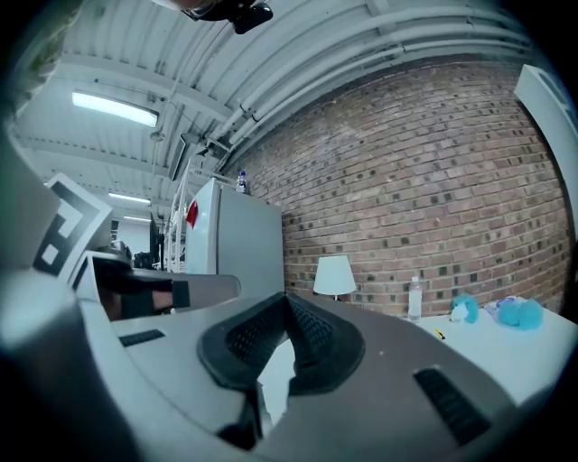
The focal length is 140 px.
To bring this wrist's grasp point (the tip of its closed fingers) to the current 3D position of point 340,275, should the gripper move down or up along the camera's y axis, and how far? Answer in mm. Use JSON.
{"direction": "down", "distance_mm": 167}

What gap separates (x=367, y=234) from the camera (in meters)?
0.684

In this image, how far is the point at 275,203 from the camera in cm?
117.5

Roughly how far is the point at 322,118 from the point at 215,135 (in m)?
1.291

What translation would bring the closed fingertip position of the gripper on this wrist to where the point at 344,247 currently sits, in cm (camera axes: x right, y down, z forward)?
(34.1, 6.6, 65.0)

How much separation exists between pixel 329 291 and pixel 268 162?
1267 millimetres

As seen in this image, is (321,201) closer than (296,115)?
Yes

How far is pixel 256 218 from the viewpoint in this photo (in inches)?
32.10

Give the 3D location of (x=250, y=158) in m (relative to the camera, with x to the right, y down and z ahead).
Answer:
(-0.458, -0.863, 1.567)

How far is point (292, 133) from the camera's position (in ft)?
3.768

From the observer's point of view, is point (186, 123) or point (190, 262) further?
point (186, 123)

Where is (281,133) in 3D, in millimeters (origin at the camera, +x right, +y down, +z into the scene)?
(-62, -966, 1249)

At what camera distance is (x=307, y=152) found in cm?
100.8

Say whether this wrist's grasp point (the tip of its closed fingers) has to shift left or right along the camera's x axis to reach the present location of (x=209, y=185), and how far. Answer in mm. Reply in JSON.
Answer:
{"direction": "left", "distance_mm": 386}

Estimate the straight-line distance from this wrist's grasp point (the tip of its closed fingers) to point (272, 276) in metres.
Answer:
0.789

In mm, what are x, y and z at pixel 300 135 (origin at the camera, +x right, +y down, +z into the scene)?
(115, -814, 1076)

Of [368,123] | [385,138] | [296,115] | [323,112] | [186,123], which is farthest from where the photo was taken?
[186,123]

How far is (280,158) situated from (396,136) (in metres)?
0.950

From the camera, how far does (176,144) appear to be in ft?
5.605

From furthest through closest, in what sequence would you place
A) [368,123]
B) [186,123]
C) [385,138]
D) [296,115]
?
[186,123] > [296,115] > [368,123] > [385,138]

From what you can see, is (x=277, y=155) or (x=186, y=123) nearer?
(x=277, y=155)

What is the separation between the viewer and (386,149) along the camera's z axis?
63.3cm

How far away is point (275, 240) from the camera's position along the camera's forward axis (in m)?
0.918

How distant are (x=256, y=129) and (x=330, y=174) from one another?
4.283ft

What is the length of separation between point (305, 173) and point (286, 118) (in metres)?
0.806

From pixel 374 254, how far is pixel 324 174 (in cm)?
60.3

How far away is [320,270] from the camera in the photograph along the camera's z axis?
25.48 inches
